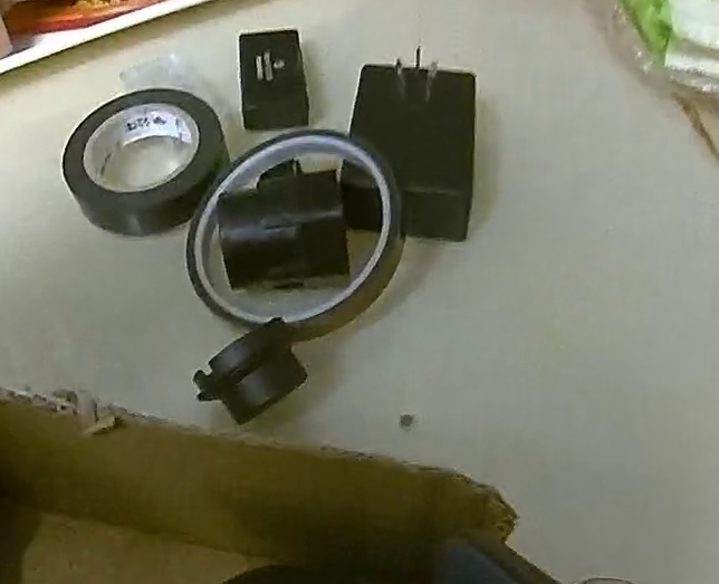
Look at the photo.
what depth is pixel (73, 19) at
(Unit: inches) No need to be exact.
18

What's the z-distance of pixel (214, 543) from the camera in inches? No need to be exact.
10

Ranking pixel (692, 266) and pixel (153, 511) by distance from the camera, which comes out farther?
pixel (692, 266)

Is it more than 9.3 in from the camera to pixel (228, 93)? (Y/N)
Y

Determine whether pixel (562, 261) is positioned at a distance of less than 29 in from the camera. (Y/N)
Y

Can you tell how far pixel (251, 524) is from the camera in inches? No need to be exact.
9

